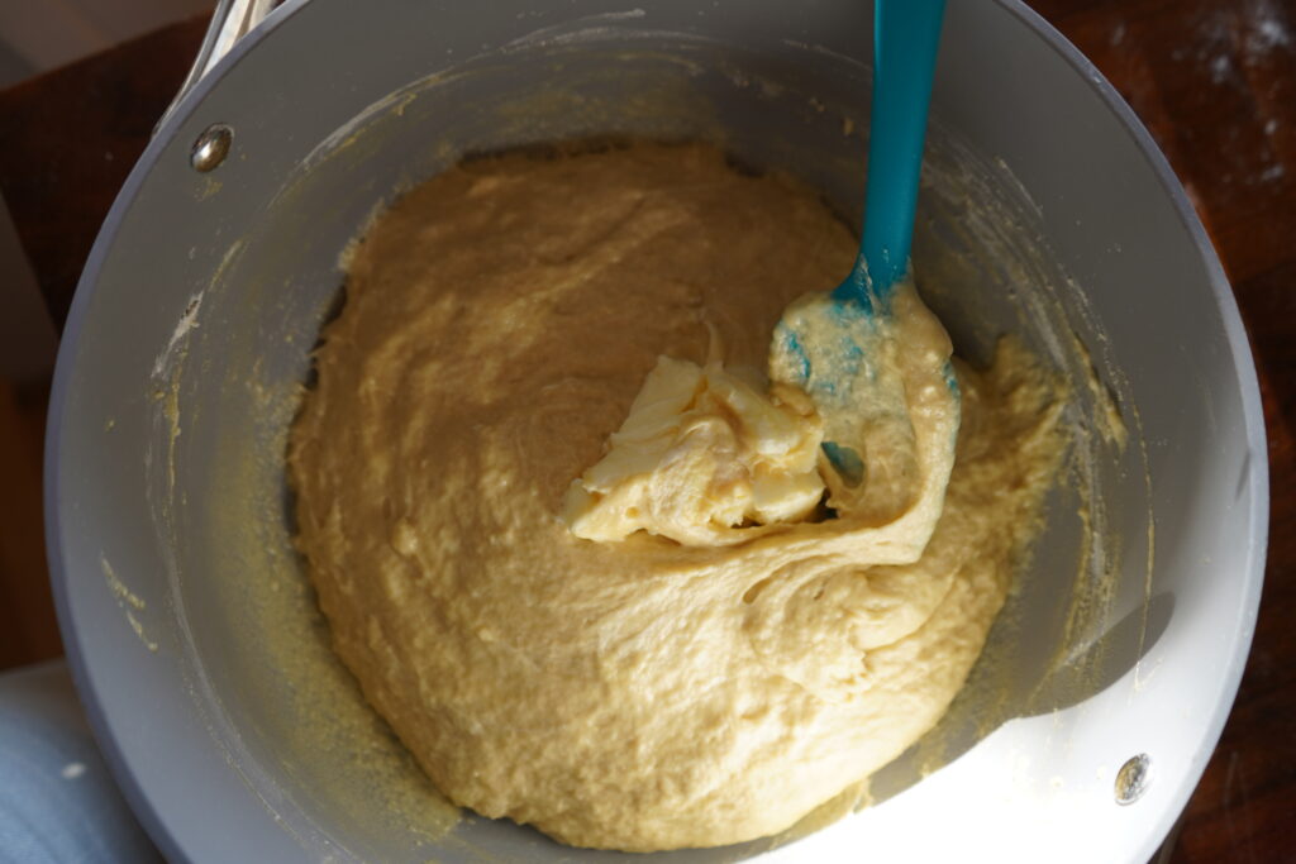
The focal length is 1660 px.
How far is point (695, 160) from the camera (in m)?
0.420
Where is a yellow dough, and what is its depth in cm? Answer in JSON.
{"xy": [642, 605], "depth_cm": 39.6}
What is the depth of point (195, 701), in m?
0.376
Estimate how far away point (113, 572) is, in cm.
36.0
